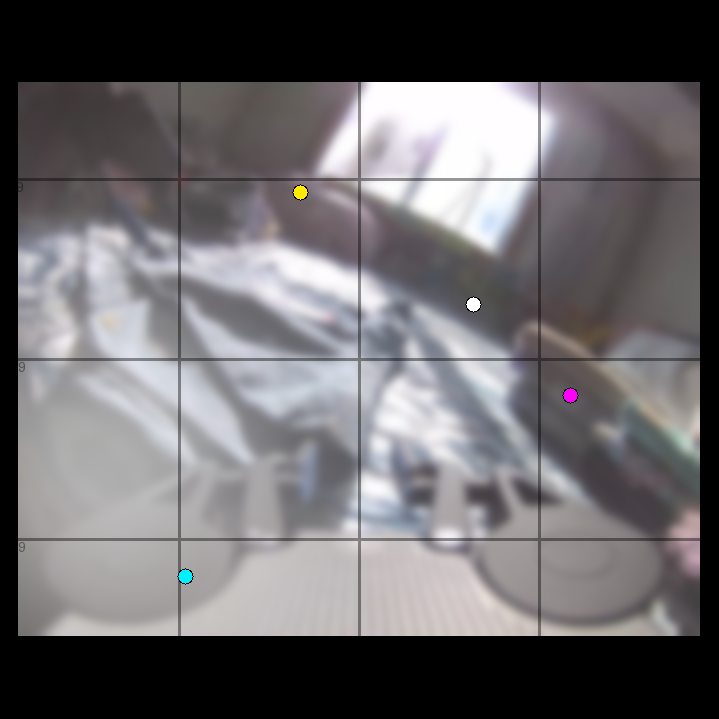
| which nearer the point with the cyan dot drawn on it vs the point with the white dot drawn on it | point with the cyan dot drawn on it |
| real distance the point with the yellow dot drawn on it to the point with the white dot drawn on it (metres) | 1.17 |
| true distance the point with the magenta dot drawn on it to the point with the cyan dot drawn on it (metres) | 0.54 |
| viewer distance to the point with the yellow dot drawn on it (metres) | 1.29 |
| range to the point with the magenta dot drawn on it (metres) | 0.43 |
